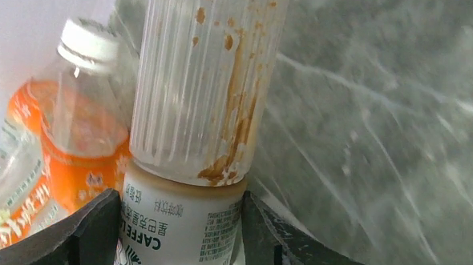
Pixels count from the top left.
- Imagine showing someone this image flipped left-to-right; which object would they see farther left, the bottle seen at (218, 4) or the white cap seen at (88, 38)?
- The bottle
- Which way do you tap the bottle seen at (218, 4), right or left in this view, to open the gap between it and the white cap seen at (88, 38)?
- Right
